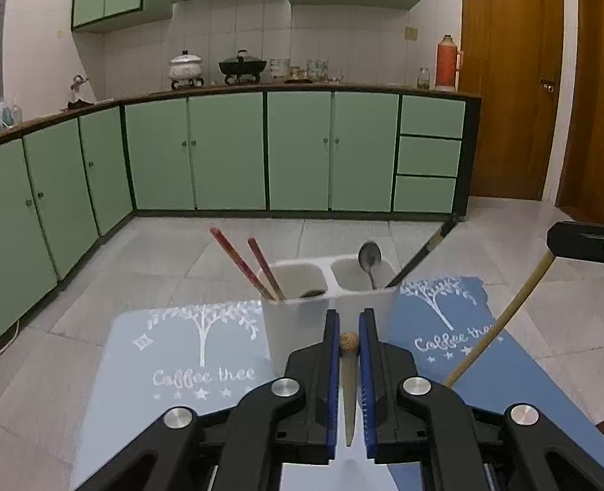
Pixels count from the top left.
In camera coordinates, point (x=241, y=123) has a depth of 186 centimeters.
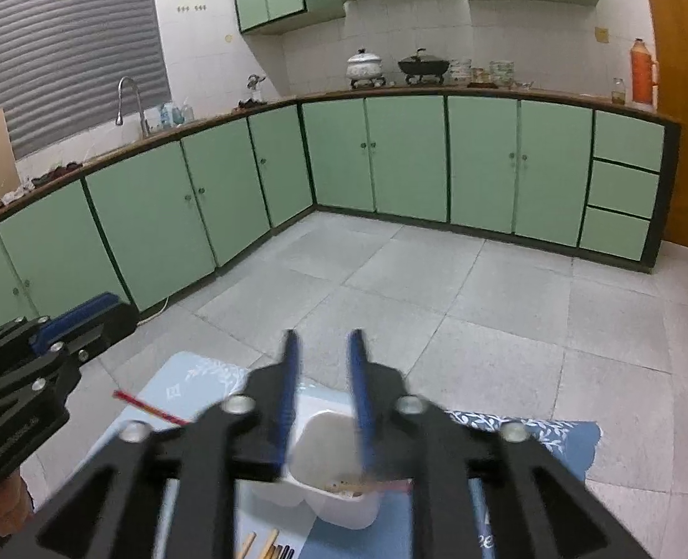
In camera coordinates, point (x=144, y=368) has a depth of 119 centimeters.
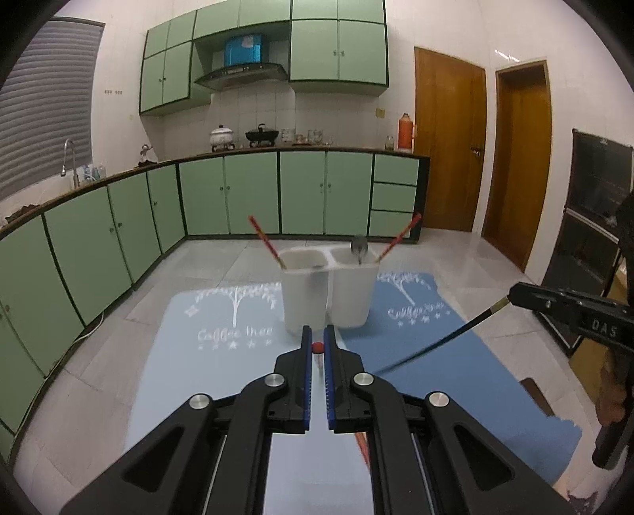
In camera coordinates, point (x=188, y=460) has a depth of 4 centimeters.
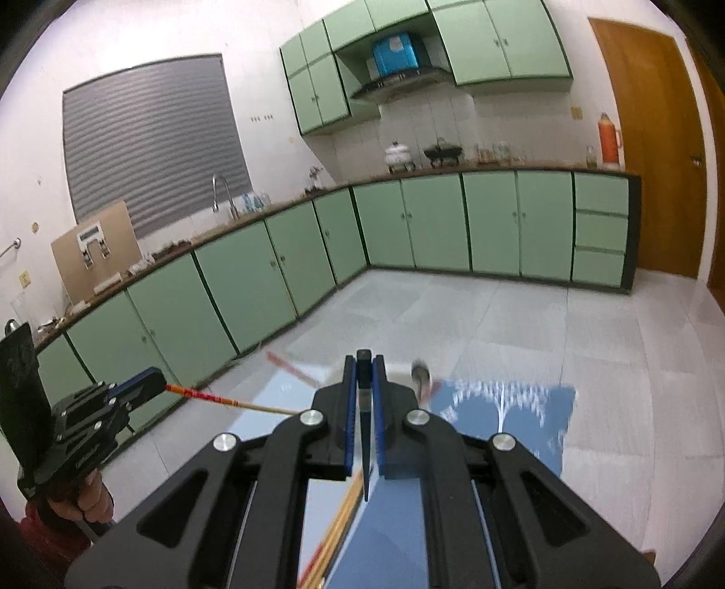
In camera coordinates, point (x=421, y=430) has a depth of 7 centimeters.
